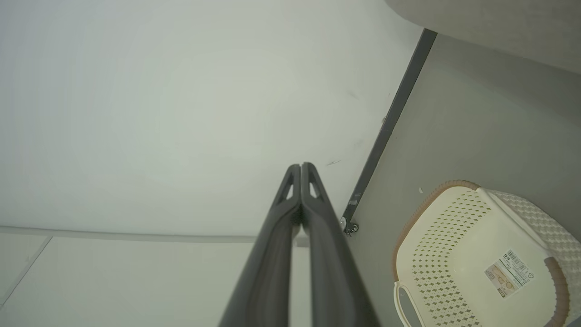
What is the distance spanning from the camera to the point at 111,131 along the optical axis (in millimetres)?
665

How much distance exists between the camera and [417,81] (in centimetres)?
65.2

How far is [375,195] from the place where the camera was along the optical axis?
2.667 feet

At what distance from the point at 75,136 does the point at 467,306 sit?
1086 mm

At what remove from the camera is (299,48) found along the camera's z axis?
1.961 feet

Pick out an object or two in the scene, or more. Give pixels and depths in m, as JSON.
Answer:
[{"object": "basket", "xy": [476, 254], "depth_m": 0.433}]

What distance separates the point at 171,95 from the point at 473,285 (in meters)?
0.840

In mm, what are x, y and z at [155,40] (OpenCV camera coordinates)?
(-330, -293, 539)

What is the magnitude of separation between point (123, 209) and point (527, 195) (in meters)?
1.187

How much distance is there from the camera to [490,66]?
0.450 m

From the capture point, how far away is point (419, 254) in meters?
0.510

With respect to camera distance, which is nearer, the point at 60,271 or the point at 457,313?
the point at 457,313

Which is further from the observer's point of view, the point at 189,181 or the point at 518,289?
the point at 189,181

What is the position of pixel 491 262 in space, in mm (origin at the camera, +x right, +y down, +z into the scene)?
(372, 188, 405)

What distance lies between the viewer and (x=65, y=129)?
25.04 inches

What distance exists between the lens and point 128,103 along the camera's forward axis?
0.622 meters

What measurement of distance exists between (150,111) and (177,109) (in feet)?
0.243
